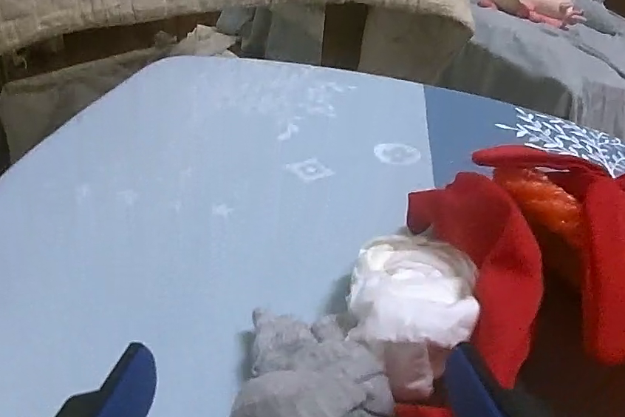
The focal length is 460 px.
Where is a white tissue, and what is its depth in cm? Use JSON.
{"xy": [411, 302], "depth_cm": 14.7}
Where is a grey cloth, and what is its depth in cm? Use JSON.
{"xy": [312, 409], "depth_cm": 11.4}
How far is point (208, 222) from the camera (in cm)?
23.6
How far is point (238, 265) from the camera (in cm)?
21.4
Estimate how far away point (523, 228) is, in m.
0.146
